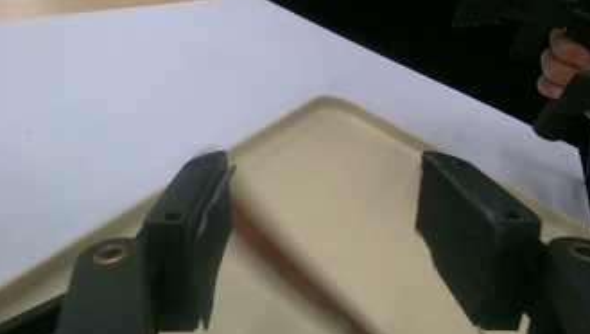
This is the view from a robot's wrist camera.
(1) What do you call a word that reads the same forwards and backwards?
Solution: A palindrome
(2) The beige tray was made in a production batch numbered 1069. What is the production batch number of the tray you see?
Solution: Batch 1069
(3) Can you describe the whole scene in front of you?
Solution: Two dark gripper jaws reach over a beige tray with a raised rim, which rests on a white surface. A long, blurred, reddish-brown object extends from near the left jaw towards the bottom of the view. At the upper right, part of a person's hand is next to some black equipment against a dark background.
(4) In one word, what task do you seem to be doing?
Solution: Grasping
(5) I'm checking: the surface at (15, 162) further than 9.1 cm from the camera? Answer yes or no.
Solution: Yes.
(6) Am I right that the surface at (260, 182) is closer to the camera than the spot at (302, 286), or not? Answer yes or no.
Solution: No.
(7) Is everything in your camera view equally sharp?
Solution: No, the long brownish object between the jaws is noticeably blurred, while the jaws look sharper.
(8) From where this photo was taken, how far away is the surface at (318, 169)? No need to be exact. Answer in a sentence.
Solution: The camera's distance to the surface at (318, 169) comes out to 29 cm.
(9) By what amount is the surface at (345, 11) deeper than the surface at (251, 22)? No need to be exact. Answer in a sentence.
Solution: The additional distance from the camera to the surface at (345, 11), beyond the surface at (251, 22), is 76 cm.
